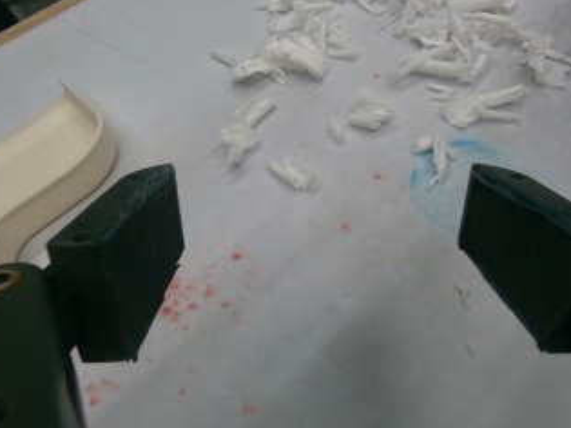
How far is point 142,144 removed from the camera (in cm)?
22.1

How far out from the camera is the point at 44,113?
253 mm

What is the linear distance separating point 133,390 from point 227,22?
0.813 feet

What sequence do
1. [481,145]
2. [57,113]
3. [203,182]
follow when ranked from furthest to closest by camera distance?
[57,113], [203,182], [481,145]

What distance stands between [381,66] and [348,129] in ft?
0.169

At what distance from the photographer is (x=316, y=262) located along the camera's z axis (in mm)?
152

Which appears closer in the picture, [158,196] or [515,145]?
[158,196]

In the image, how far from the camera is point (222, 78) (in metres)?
0.242

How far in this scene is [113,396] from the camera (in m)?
0.139

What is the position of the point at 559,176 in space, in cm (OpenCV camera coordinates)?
(10.8, -1.5, 15.0)

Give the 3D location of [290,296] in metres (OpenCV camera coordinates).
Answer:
(0.002, 0.031, 0.146)

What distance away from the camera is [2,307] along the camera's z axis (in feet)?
0.213

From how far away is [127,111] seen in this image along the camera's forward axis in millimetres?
243

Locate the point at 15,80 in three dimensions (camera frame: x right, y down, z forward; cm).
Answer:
(-20.3, -10.0, 30.3)

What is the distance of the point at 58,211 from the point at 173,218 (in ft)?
0.397

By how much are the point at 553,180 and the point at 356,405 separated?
0.114 m

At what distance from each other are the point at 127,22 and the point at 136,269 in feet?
1.006

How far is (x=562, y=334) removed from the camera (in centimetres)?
7.5

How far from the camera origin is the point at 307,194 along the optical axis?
17.3 cm

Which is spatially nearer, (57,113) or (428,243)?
(428,243)

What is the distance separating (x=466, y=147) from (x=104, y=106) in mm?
215

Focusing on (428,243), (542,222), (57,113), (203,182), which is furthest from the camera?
(57,113)

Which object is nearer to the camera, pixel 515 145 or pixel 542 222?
pixel 542 222
